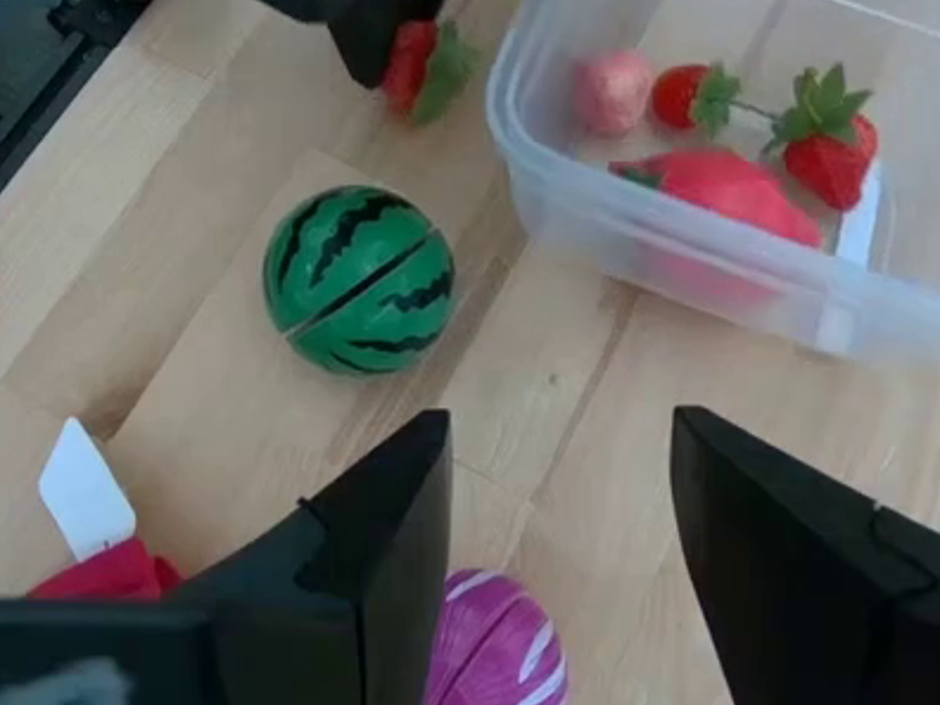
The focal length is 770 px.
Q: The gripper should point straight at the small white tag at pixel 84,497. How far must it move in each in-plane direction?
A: 14.0cm to the left and 8.8cm down.
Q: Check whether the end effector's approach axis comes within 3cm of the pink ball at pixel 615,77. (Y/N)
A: N
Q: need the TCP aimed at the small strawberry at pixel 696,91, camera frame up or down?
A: Shift up, then it points at the small strawberry at pixel 696,91.
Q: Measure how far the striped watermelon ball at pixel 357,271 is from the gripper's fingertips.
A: Around 12.9cm, I'd say.
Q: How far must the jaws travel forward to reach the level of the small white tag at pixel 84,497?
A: 11.3cm.
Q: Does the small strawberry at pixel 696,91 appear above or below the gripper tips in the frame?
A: The small strawberry at pixel 696,91 appears above the gripper tips in the frame.
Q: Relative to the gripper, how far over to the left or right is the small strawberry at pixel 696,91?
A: I'd say 6.7cm to the right.
